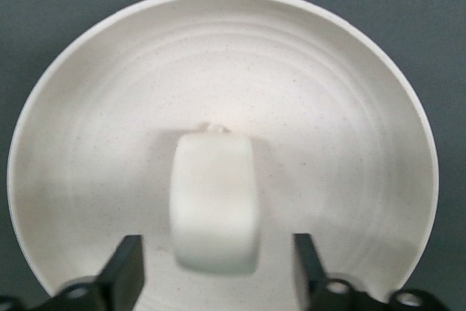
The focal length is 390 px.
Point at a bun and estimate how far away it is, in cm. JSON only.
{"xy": [212, 200], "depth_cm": 16.4}
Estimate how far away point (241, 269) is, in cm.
16.7
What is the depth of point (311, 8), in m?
0.15
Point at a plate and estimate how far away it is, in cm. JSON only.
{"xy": [221, 59], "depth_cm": 17.8}
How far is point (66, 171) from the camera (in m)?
0.19
